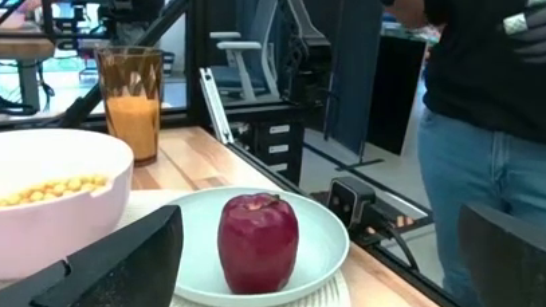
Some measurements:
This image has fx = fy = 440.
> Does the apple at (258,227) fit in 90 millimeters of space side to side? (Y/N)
Y.
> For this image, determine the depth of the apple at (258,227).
About 32.5 centimeters.
